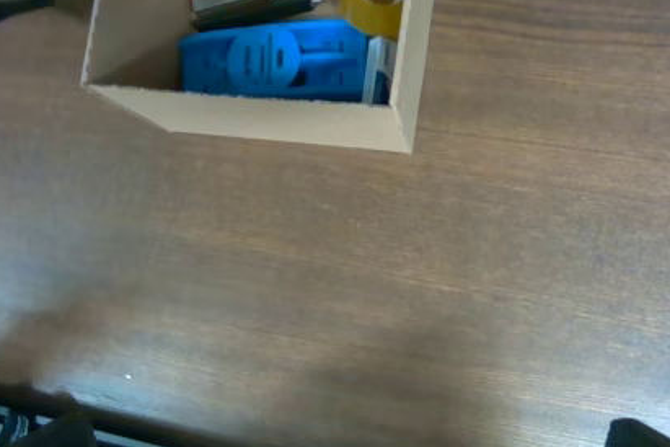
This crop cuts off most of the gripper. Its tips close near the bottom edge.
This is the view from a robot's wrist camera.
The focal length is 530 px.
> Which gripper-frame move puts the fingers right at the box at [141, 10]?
About 14.7 centimeters left, 6.9 centimeters up and 32.1 centimeters forward.
